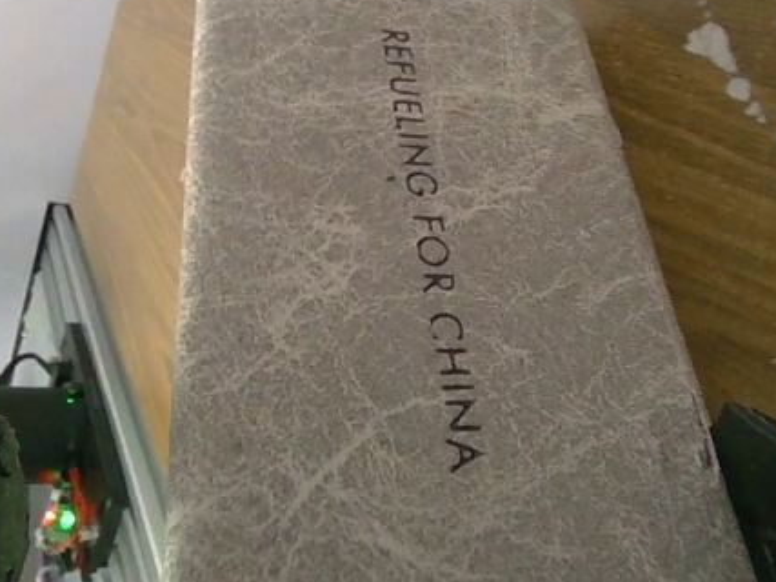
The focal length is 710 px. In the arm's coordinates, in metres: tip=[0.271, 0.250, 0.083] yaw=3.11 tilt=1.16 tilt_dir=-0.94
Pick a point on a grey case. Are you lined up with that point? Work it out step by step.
Grey case: pixel (440, 437)
Going straight down, the gripper lands at: (364, 452)
Error right in the image ≈ 0.015 m
Error up in the image ≈ 0.001 m
Image right, in the arm's axes = (cos(yaw), sin(yaw)) = (cos(3.11), sin(3.11)) = (-1.000, 0.032)
Image up, in the arm's axes = (-sin(yaw), cos(yaw)) = (-0.032, -1.000)
Move = error right × image right + error up × image up = 0.015 × (-1.000, 0.032) + 0.001 × (-0.032, -1.000) = (-0.015, -0.001) m
Goal = tip + move = (0.271, 0.250) + (-0.015, -0.001) = (0.256, 0.249) m
Distance to move = √((-0.015)² + (-0.001)²) = 0.015 m
Lined up (within 0.02 m)? 0.015 < 0.02, so yes
